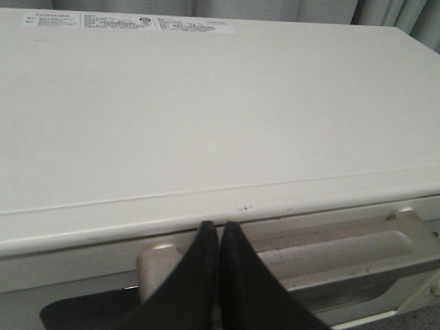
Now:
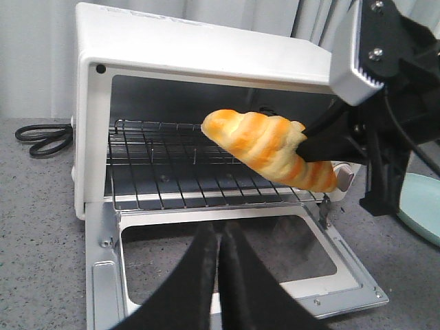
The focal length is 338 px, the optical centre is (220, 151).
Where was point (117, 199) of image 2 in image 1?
out of view
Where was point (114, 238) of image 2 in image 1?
out of view
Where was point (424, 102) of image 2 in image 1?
moved
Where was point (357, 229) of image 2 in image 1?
out of view
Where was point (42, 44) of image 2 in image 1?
out of view
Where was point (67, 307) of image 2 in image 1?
out of view
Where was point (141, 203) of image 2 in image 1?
out of view
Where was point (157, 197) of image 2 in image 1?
out of view
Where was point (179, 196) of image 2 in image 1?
out of view
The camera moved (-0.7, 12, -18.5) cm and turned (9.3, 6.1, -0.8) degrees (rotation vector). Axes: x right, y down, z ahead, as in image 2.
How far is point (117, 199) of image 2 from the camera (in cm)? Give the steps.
Match in image 1: out of view, so can't triangulate
Depth by eye ≈ 37.3 cm
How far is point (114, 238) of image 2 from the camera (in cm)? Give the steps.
Match in image 1: out of view, so can't triangulate
Depth by eye ≈ 32.8 cm
